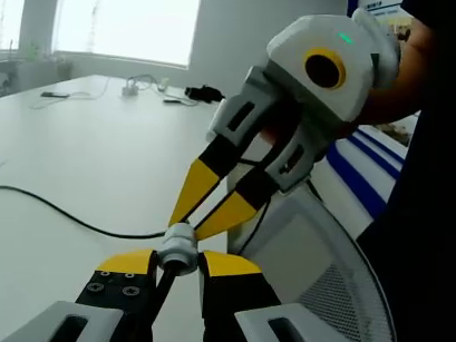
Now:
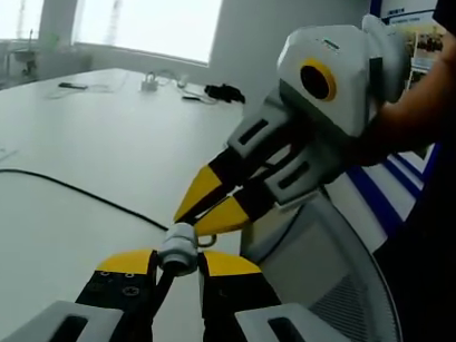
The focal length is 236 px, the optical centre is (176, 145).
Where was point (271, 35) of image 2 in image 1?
[249, 34]
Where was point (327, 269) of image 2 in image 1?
[312, 258]
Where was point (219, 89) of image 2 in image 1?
[199, 91]
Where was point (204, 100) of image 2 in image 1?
[185, 103]
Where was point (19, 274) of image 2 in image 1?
[15, 282]
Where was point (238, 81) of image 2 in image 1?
[217, 82]
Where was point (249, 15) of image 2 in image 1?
[226, 15]
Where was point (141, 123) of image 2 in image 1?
[123, 128]
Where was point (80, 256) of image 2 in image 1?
[72, 262]
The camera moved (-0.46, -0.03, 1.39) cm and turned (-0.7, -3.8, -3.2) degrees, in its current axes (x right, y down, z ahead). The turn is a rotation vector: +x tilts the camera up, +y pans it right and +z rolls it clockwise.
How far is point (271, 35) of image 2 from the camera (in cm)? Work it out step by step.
Same point in image 1: (249, 34)
Lens distortion: too large to triangulate
Depth by eye ≈ 202.0 cm
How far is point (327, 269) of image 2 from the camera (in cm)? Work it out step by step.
Same point in image 1: (312, 258)
Lens distortion: too large to triangulate
Depth by eye ≈ 23.1 cm
